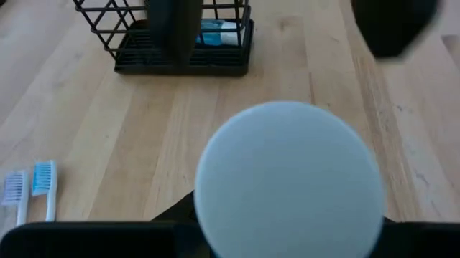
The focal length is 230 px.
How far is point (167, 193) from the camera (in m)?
0.194
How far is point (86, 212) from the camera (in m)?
0.193
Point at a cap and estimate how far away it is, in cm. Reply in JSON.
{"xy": [289, 178], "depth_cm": 4.7}
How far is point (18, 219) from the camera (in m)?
0.188
